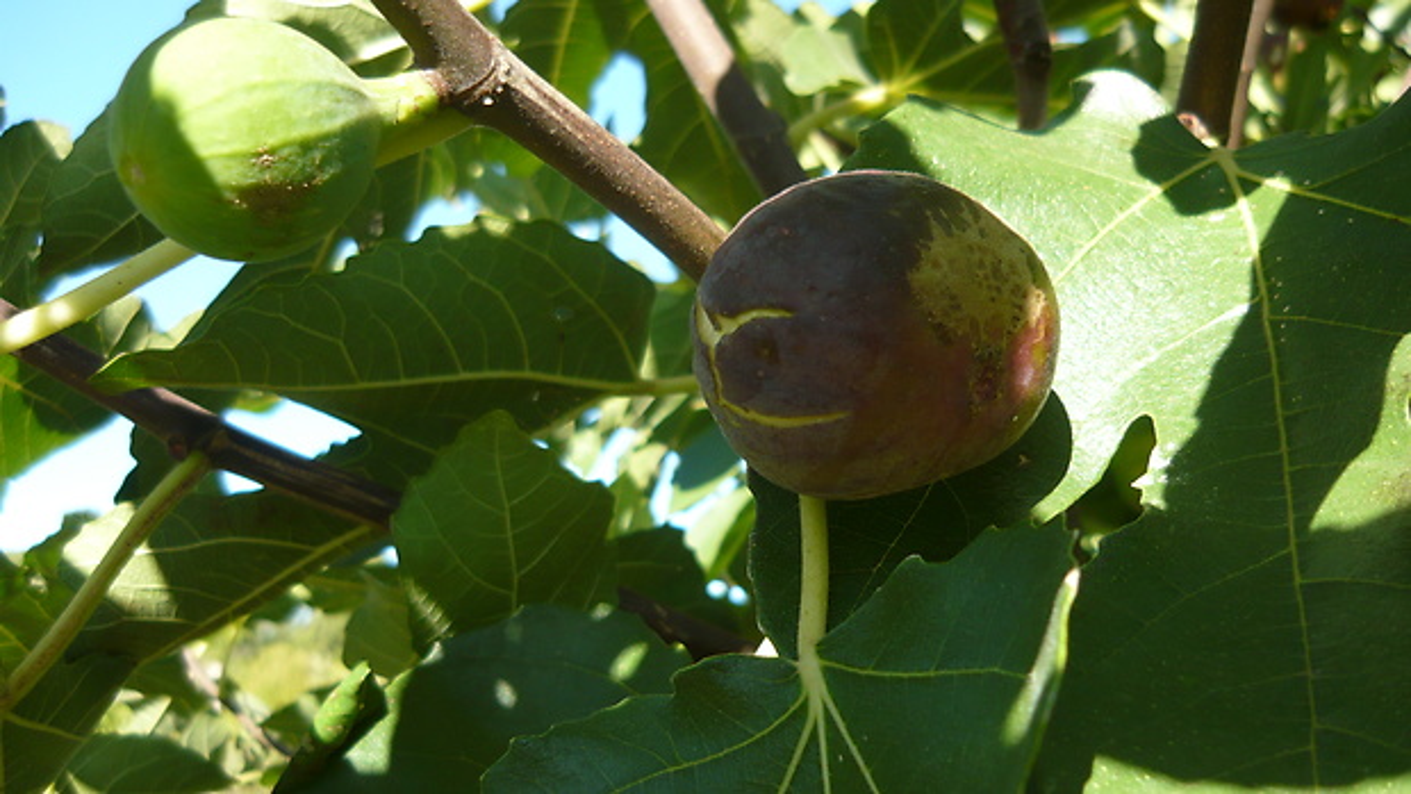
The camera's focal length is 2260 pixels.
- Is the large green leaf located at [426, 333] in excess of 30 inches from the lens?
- No
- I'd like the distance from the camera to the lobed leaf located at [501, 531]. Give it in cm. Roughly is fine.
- 43 centimetres
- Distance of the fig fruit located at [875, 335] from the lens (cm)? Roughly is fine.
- 32 centimetres
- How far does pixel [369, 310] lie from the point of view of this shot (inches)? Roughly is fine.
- 17 inches
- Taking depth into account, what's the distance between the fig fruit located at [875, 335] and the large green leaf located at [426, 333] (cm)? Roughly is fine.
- 14 centimetres
